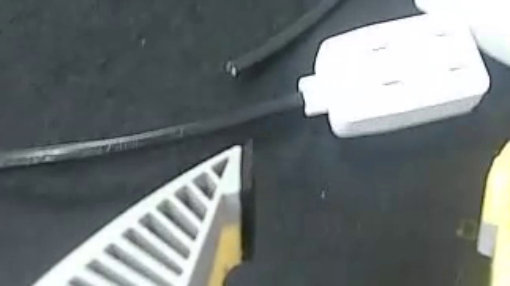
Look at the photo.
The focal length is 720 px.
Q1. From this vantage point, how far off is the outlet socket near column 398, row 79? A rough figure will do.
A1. Looks like 21 cm.

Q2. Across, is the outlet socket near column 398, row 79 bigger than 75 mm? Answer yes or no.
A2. No.

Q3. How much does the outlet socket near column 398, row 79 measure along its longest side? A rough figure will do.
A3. That's around 6 cm.

